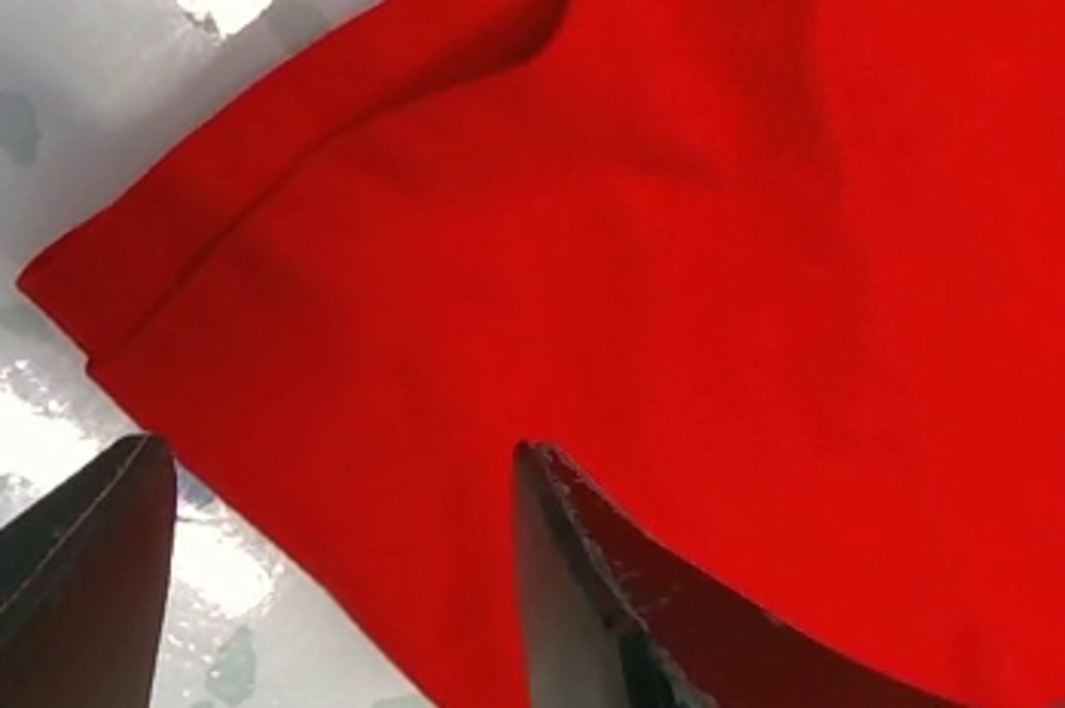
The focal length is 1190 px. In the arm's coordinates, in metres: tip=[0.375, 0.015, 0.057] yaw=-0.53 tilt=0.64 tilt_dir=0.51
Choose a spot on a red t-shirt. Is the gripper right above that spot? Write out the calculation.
Red t-shirt: at (877, 181)
Going straight down, the gripper lands at: (248, 339)
Gap right in the image ≈ 0.123 m
Gap up in the image ≈ 0.016 m
Image right, in the arm's axes = (cos(yaw), sin(yaw)) = (cos(-0.53), sin(-0.53)) = (0.863, -0.506)
Image up, in the arm's axes = (-sin(yaw), cos(yaw)) = (0.506, 0.863)
Move = gap right × image right + gap up × image up = 0.123 × (0.863, -0.506) + 0.016 × (0.506, 0.863) = (0.114, -0.048) m
New position = tip + move = (0.375, 0.015) + (0.114, -0.048) = (0.489, -0.033) m
Distance to move = √(0.114² + (-0.048)²) = 0.124 m
Lined up (within 0.02 m)? 0.124 ≥ 0.02, so no
